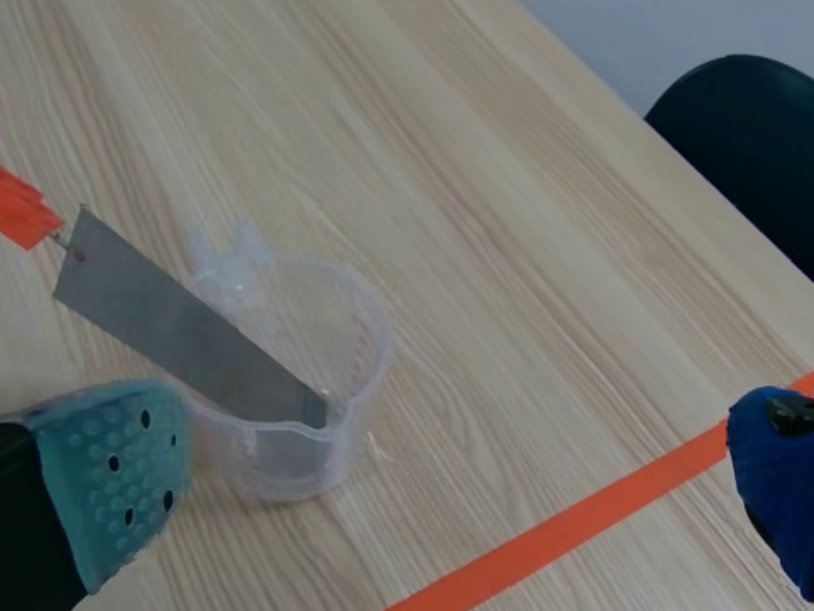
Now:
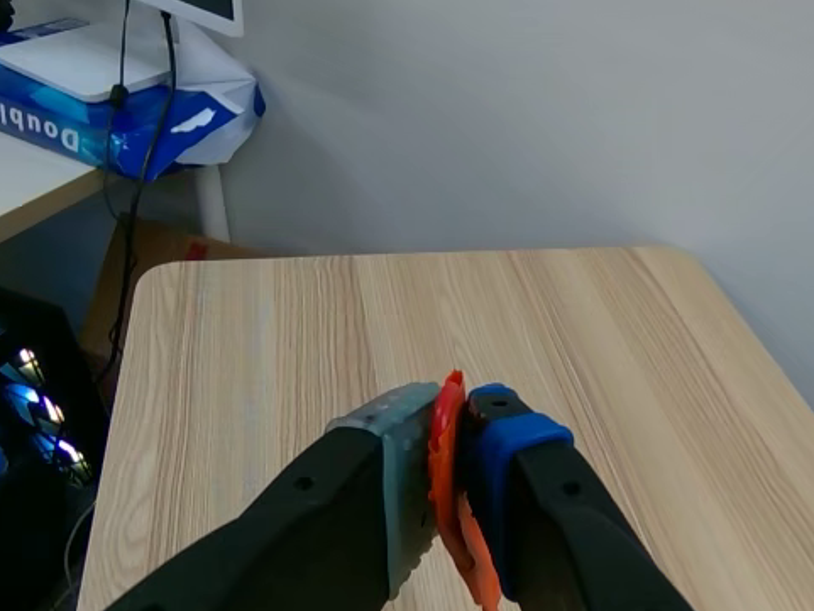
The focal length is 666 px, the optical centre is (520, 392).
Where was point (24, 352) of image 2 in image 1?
out of view
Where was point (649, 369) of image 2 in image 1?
[406, 25]
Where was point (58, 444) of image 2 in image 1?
out of view
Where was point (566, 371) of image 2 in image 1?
[316, 29]
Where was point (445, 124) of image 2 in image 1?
out of view
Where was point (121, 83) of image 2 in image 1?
out of view
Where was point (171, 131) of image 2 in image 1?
out of view
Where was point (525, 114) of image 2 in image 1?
out of view
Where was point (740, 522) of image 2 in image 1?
[517, 143]
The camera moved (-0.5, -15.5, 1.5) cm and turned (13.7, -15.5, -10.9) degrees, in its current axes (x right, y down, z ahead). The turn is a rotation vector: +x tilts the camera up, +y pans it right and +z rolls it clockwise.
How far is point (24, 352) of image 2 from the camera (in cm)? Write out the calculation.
Same point in image 1: out of view, so can't triangulate
Estimated depth ~ 92.4 cm
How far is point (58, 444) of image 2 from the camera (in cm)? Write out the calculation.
Same point in image 1: out of view, so can't triangulate
Estimated depth ~ 110.6 cm
